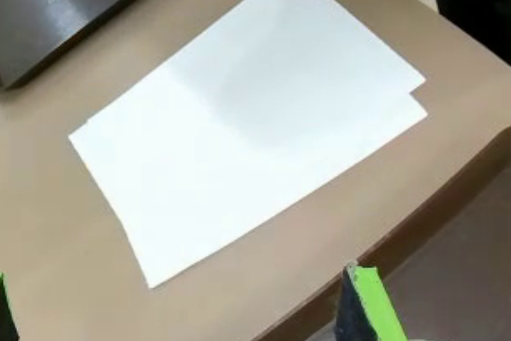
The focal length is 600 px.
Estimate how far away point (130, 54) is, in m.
0.706
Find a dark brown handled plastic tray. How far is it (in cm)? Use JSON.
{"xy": [506, 270], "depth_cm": 40.3}
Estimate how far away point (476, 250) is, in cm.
42.3
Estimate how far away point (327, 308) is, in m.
0.439
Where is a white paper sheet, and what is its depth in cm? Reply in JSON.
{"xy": [288, 92], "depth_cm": 58.6}
